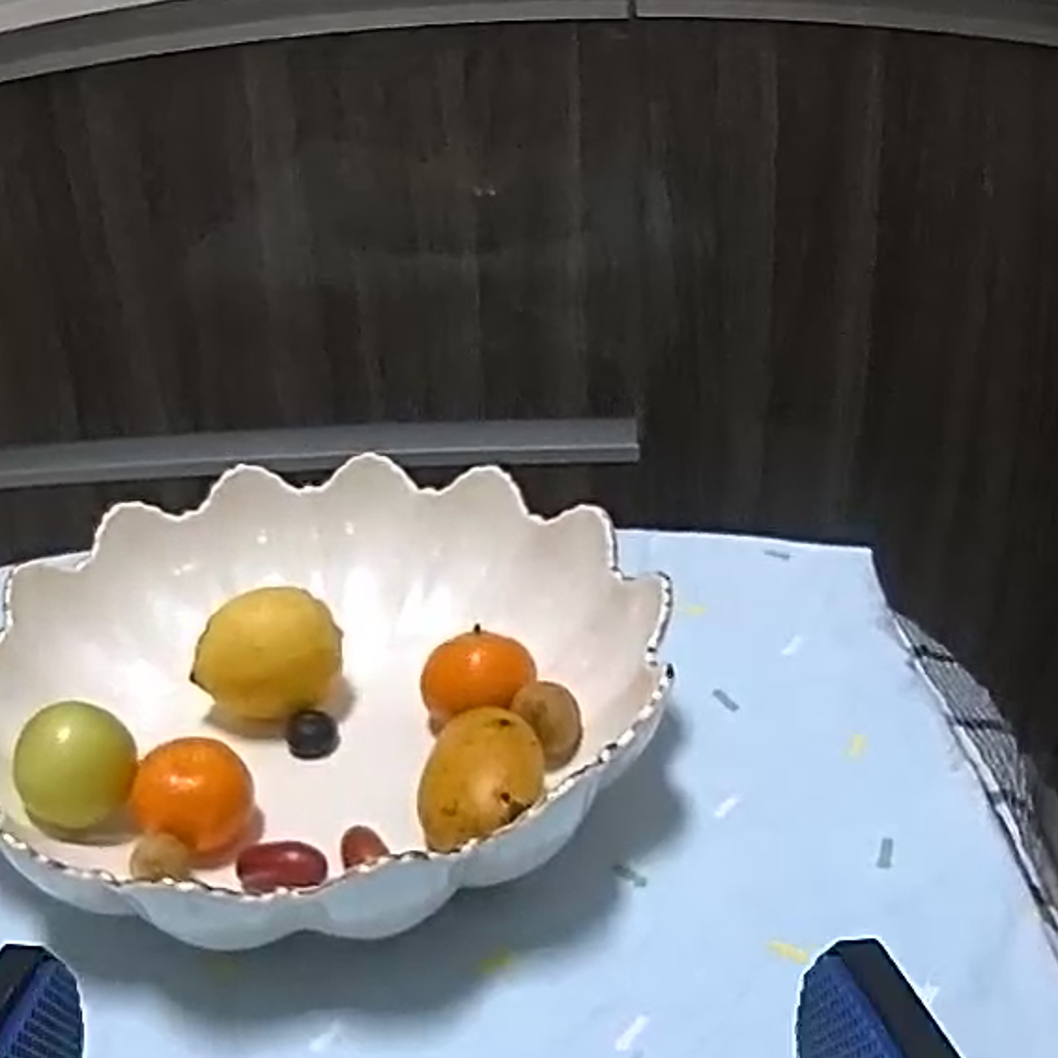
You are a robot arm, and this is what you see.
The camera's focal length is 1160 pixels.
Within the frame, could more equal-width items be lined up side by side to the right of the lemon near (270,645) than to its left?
yes
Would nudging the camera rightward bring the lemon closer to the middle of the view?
no
